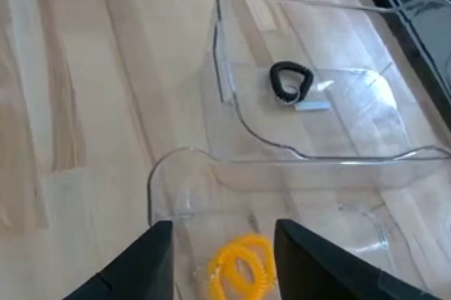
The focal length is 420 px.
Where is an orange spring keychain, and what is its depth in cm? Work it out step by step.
Location: (252, 289)
Edge pixels: (217, 252), (266, 294)
Size in pixels = sqrt((266 - 217)**2 + (294 - 252)**2) = 65 px
Physical size ~ 5.1 cm
Depth = focal length * physical size / size in pixels = 420 * 5.1 / 65 = 33.0 cm
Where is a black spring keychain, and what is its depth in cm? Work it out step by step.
Location: (289, 98)
Edge pixels: (269, 72), (307, 91)
Size in pixels = sqrt((307 - 269)**2 + (91 - 72)**2) = 42 px
Physical size ~ 4.6 cm
Depth = focal length * physical size / size in pixels = 420 * 4.6 / 42 = 46.0 cm
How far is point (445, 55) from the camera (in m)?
0.504
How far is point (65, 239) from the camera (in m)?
0.334
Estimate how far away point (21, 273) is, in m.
0.316
